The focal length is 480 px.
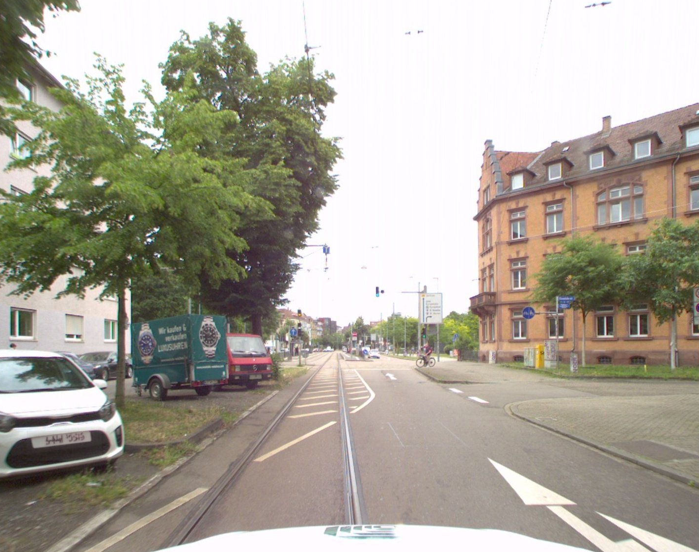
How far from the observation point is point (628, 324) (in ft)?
98.9

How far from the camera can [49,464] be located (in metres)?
4.95

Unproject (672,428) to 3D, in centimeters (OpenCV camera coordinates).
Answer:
(557, 260, 785)

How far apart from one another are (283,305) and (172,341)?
22.6 feet

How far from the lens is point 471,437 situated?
25.1 feet

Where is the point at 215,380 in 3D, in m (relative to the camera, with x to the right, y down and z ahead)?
(-3.79, 2.95, 13.25)

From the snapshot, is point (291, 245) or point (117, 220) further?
point (291, 245)

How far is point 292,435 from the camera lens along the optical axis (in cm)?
801

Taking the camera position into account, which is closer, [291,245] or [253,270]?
[253,270]

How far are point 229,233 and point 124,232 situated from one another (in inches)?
99.4

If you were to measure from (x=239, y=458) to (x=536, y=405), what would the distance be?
28.5ft

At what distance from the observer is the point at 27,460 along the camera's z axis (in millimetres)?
4837

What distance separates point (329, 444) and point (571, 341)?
2982 cm

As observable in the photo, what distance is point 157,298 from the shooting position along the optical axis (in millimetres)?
54264

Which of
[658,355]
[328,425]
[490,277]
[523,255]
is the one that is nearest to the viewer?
[328,425]

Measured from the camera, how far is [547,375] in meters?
21.3

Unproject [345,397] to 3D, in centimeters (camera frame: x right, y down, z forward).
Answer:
(-13, 370, 1427)

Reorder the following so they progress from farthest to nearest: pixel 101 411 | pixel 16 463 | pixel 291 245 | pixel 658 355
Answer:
pixel 658 355, pixel 291 245, pixel 101 411, pixel 16 463

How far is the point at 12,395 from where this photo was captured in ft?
17.5

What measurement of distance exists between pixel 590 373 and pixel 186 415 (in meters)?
17.8

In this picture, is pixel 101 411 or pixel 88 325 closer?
pixel 101 411

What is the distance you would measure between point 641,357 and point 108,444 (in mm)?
32320

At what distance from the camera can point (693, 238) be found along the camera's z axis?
20.9 m
